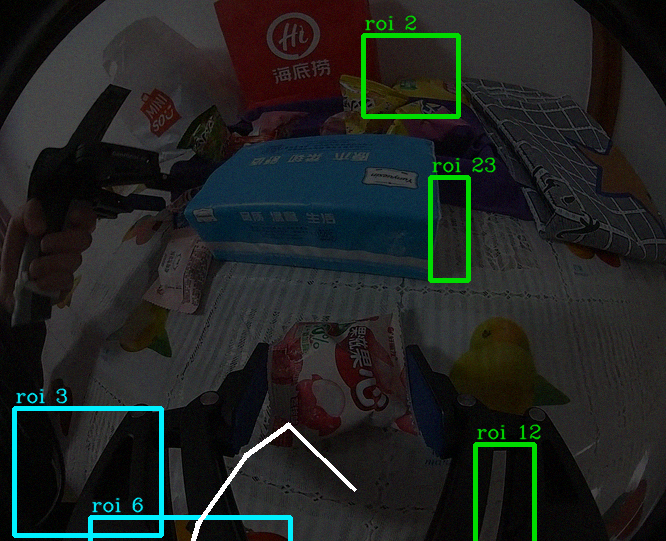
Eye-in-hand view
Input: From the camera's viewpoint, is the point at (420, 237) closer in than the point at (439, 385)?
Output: no
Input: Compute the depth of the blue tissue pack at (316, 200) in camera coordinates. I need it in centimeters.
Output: It's roughly 11.9 cm from the lens.
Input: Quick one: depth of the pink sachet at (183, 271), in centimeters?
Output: I'd say 16.7 cm.
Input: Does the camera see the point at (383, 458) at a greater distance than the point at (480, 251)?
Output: no
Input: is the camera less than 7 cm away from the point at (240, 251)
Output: no
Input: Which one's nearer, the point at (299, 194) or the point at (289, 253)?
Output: Looks like the point at (299, 194).
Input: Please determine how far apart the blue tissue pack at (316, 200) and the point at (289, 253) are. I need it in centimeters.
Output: ~4.7 cm
